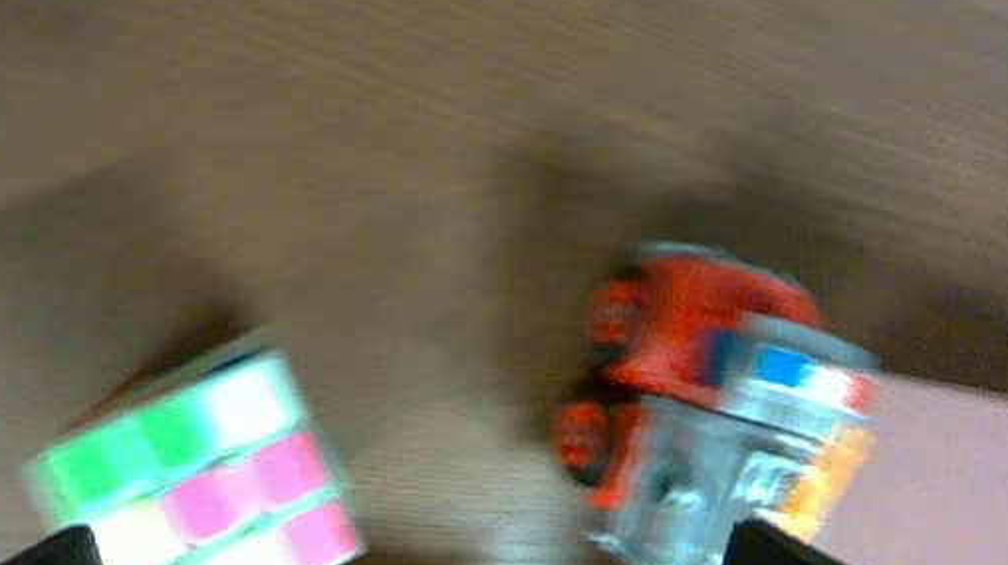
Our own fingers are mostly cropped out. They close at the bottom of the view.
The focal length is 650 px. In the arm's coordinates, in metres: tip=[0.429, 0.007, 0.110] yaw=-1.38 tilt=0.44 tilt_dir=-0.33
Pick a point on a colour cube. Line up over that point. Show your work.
Colour cube: pixel (201, 480)
Where the gripper would land: (333, 404)
Offset right in the image ≈ -0.037 m
Offset up in the image ≈ -0.006 m
Image right, in the arm's axes = (cos(yaw), sin(yaw)) = (cos(-1.38), sin(-1.38)) = (0.190, -0.982)
Image up, in the arm's axes = (-sin(yaw), cos(yaw)) = (0.982, 0.190)
Move = offset right × image right + offset up × image up = -0.037 × (0.190, -0.982) + (-0.006) × (0.982, 0.190) = (-0.013, 0.035) m
Goal = tip + move = (0.429, 0.007) + (-0.013, 0.035) = (0.416, 0.042) m
Length of the move = √((-0.013)² + 0.035²) = 0.037 m
Lined up before the move (within 0.02 m)? 0.037 ≥ 0.02, so no
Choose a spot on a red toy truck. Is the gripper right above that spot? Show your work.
Red toy truck: pixel (671, 302)
Where the gripper would land: (333, 404)
Offset right in the image ≈ 0.094 m
Offset up in the image ≈ 0.036 m
Image right, in the arm's axes = (cos(yaw), sin(yaw)) = (cos(-1.38), sin(-1.38)) = (0.190, -0.982)
Image up, in the arm's axes = (-sin(yaw), cos(yaw)) = (0.982, 0.190)
Move = offset right × image right + offset up × image up = 0.094 × (0.190, -0.982) + 0.036 × (0.982, 0.190) = (0.053, -0.085) m
Goal = tip + move = (0.429, 0.007) + (0.053, -0.085) = (0.482, -0.078) m
Length of the move = √(0.053² + (-0.085)²) = 0.100 m
Lined up (within 0.02 m)? 0.100 ≥ 0.02, so no
